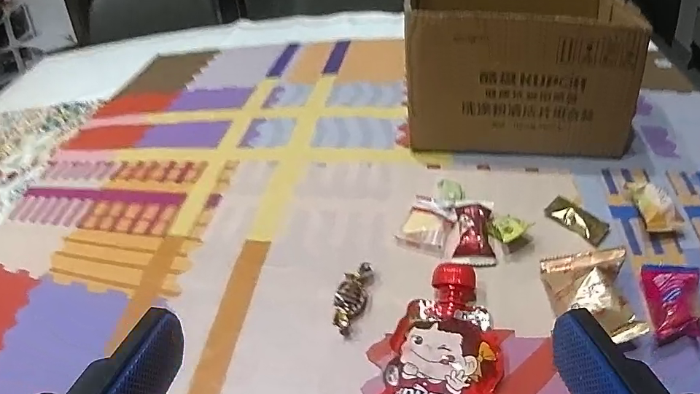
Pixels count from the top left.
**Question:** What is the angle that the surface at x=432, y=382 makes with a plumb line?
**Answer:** 73°

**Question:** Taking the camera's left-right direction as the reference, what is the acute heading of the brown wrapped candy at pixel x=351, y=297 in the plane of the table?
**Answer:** 68°

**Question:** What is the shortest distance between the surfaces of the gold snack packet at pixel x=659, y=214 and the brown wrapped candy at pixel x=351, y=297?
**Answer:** 23.8 centimetres

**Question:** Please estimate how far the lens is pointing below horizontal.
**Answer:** 41°

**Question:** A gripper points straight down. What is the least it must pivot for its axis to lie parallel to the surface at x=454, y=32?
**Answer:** 0°

